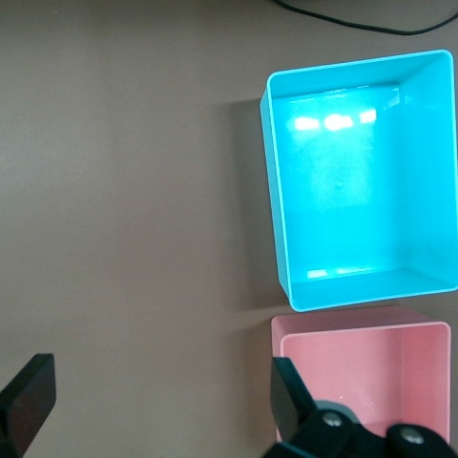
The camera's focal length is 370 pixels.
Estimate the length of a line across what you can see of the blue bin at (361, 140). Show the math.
Physical span: about 32.1 cm
Opposite edges: (354, 62), (379, 299)
Span in pixels = sqrt((379 - 354)^2 + (299 - 62)^2) = 238 px
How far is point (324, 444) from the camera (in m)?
0.095
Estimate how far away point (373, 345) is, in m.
0.619
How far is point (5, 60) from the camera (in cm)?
56.2
